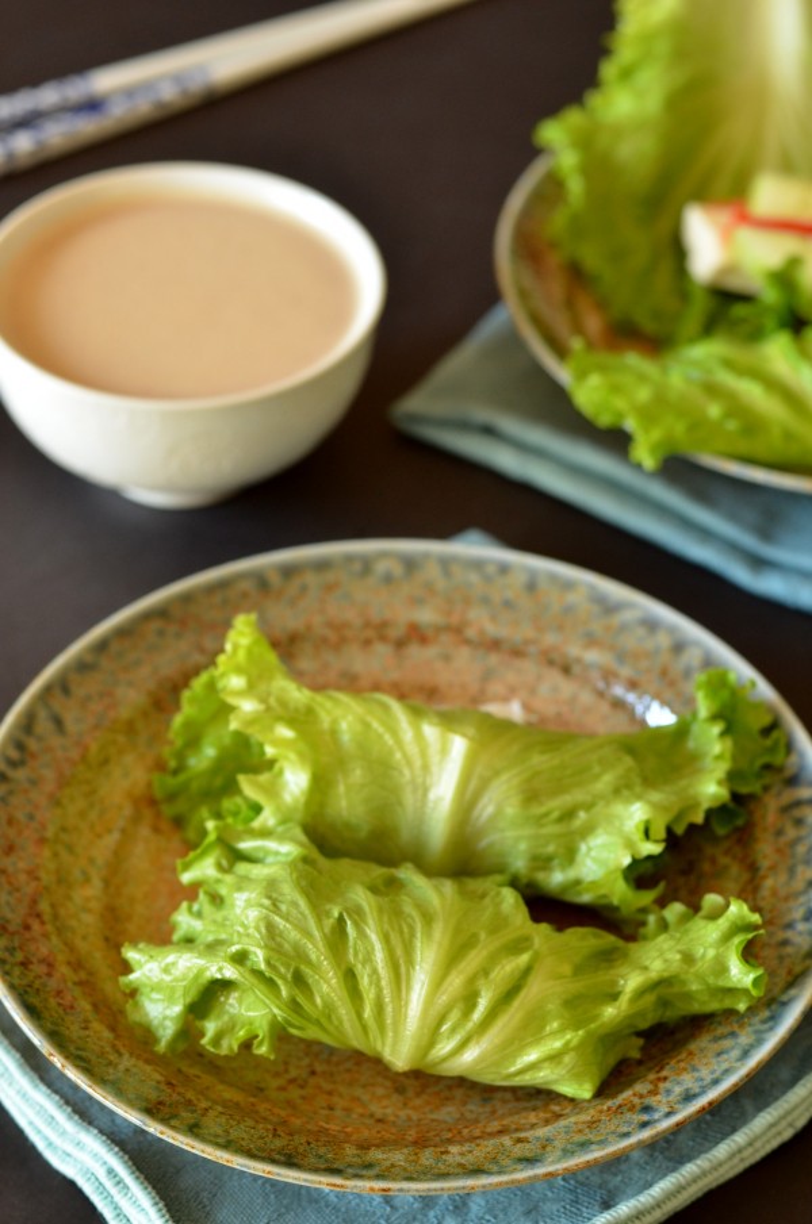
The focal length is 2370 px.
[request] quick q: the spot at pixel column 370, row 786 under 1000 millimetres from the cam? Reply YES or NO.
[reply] YES
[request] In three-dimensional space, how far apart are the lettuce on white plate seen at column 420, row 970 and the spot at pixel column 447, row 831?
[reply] Around 49 millimetres.
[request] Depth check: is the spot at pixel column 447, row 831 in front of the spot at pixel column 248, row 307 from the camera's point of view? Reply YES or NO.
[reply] YES
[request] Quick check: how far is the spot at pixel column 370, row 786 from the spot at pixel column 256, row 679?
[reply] Roughly 42 millimetres in a straight line.
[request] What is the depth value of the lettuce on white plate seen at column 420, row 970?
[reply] Roughly 543 millimetres from the viewpoint.
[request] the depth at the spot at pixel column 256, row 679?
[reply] 600 millimetres, roughly.
